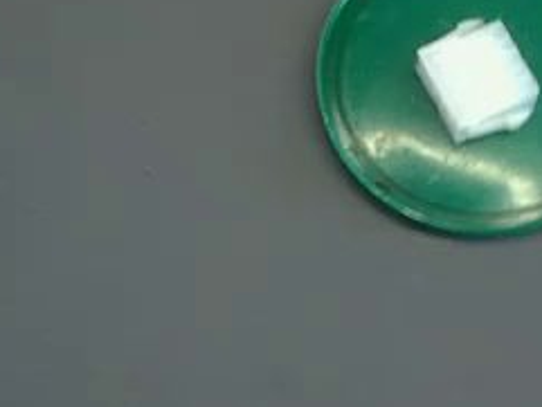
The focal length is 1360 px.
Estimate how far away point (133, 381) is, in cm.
34.2
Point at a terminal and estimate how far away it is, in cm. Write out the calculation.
Position in the image: (473, 77)
Edge pixels: (452, 32), (505, 129)
Span in the image = √((505 - 452)² + (129 - 32)²) = 111 px
Actual span ≈ 3.0 cm
Depth = focal length × actual span / span in the image = 1360 × 3.0 / 111 = 36.8 cm
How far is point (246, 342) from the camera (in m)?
0.346
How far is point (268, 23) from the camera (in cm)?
37.5
